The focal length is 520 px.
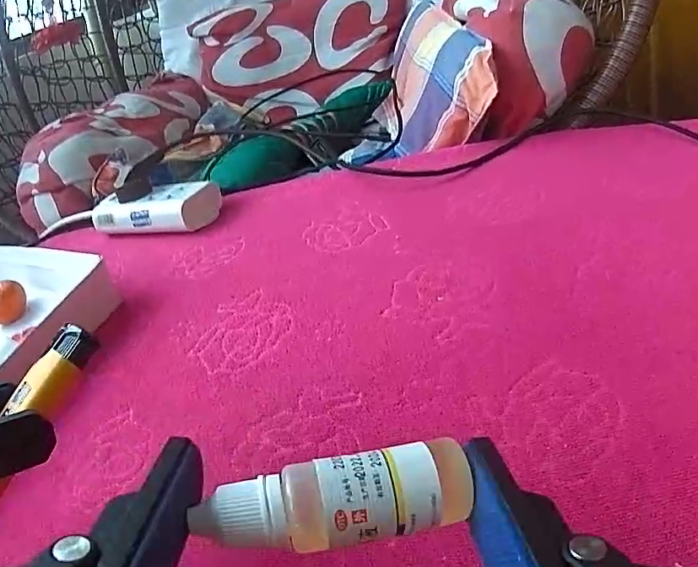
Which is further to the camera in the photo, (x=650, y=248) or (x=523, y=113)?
(x=523, y=113)

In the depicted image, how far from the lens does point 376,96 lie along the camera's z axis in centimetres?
68.1

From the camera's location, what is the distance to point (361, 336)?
0.898ft

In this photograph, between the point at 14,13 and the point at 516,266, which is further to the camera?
the point at 14,13

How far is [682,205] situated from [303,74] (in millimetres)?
643

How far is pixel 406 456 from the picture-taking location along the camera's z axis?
0.344 feet

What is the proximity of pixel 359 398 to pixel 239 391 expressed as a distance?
6.5cm

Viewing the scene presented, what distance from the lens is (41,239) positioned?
1.725ft

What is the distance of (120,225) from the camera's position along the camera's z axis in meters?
0.45

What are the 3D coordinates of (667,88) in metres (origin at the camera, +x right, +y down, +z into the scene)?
(0.434, -0.270, 0.578)

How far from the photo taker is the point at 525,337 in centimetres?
24.2

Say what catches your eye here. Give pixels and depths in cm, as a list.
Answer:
- small dropper bottle (343, 493): 9.7 cm
- white box (57, 267): 38.2 cm

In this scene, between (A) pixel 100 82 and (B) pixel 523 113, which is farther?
(A) pixel 100 82

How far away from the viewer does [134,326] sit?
33.4 cm

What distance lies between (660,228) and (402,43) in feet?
1.61

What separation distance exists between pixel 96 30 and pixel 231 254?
723mm

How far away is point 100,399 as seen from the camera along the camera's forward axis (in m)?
0.28

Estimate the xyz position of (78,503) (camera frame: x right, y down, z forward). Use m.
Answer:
(-0.135, 0.109, 0.218)
